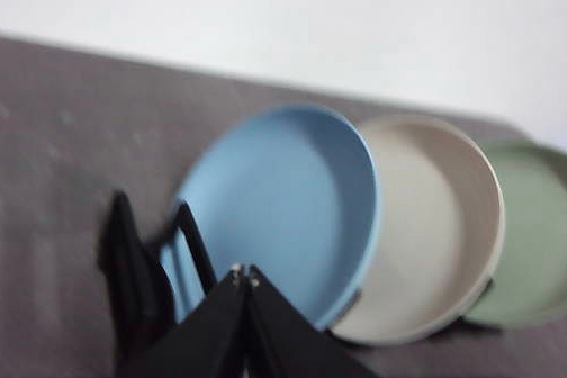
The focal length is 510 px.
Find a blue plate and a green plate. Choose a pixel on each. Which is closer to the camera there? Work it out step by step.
Blue plate: at (282, 195), depth ≈ 40.7 cm
Green plate: at (545, 277), depth ≈ 48.2 cm
Comparison: 40.7 < 48.2
Closer to the camera: blue plate
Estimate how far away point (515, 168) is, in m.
0.540
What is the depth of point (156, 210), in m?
0.509
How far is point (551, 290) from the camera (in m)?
0.470
